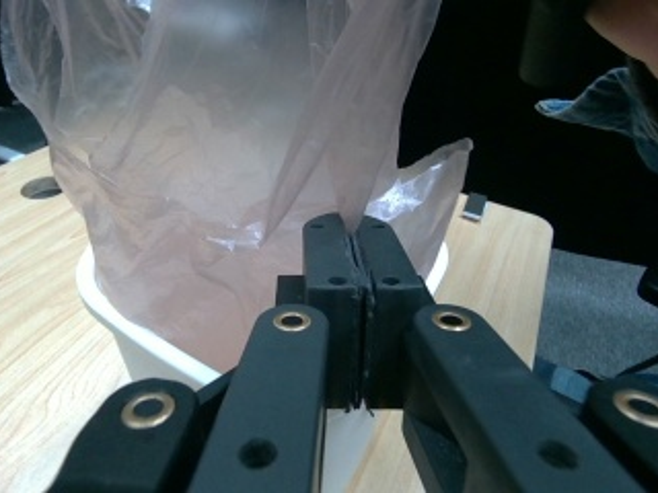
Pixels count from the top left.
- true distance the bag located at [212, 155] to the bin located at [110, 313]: 0.079 meters
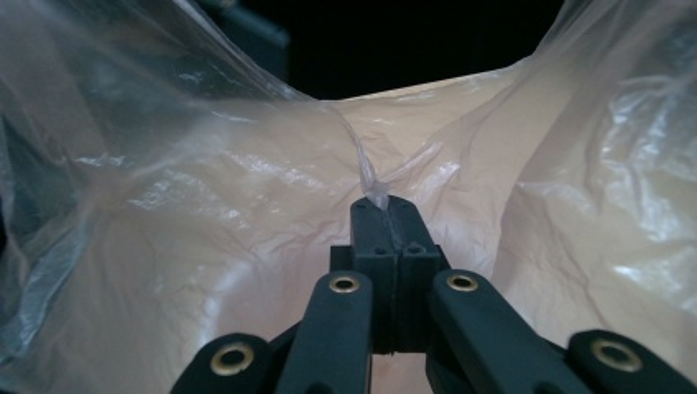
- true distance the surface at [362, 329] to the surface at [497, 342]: 0.023 meters
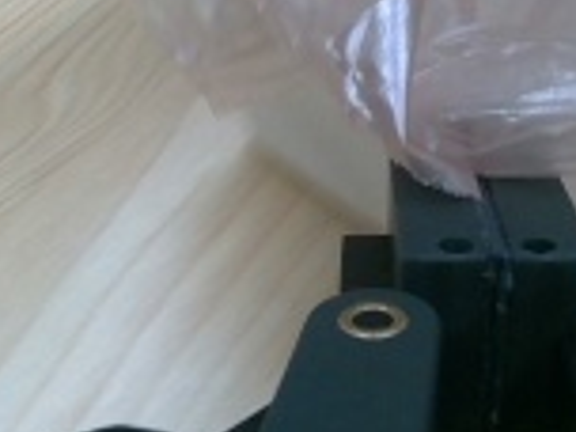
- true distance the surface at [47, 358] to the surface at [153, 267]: 0.026 meters
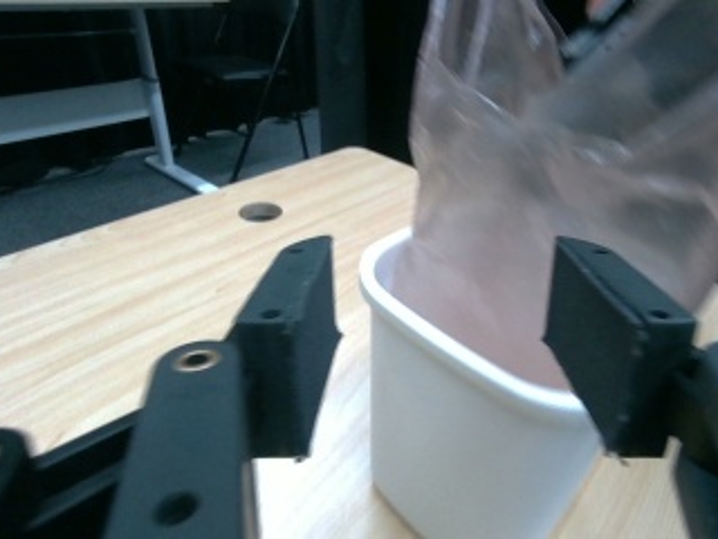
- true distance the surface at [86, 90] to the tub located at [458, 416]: 2.102 meters
